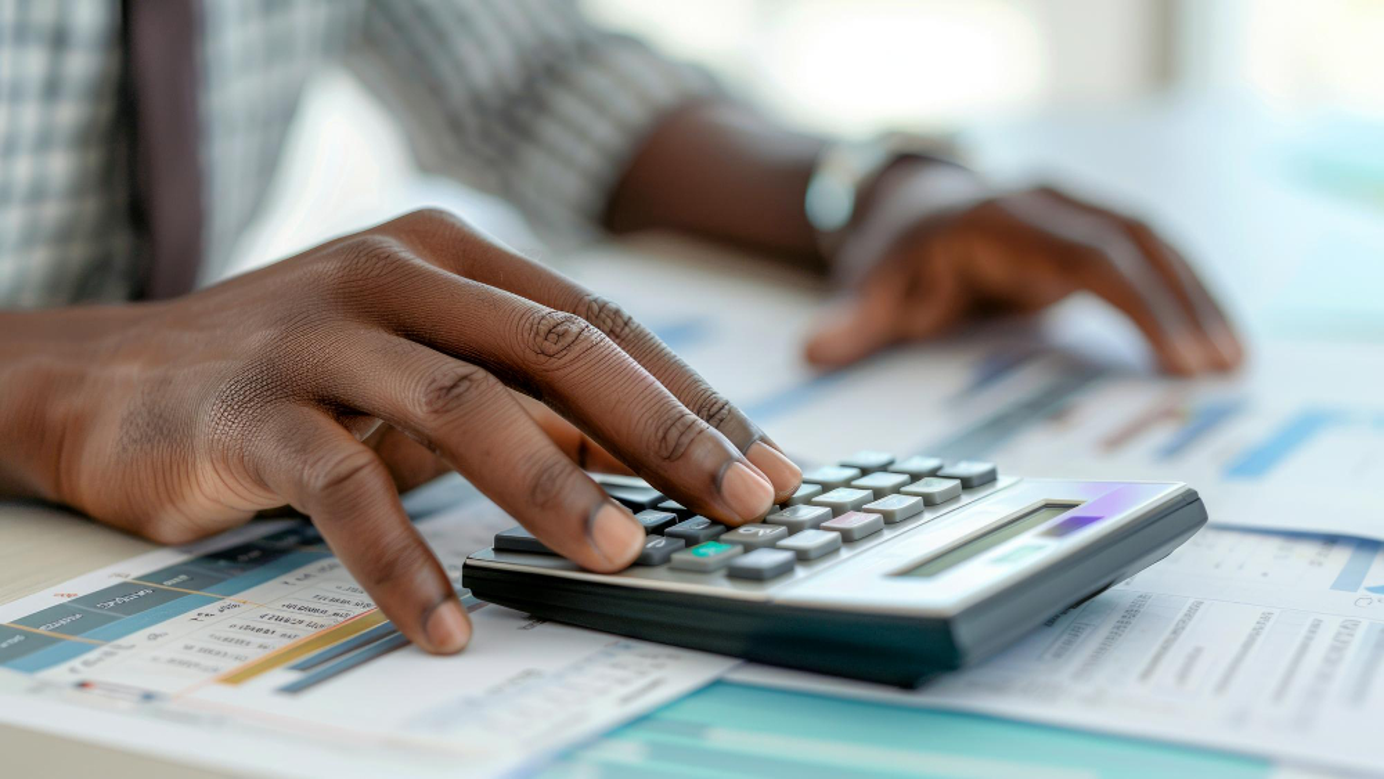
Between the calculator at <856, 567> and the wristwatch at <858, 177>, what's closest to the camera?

the calculator

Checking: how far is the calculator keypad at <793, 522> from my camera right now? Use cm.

38.1 cm

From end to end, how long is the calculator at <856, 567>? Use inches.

5.6 in

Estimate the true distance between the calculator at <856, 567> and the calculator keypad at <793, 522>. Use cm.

2.4 cm

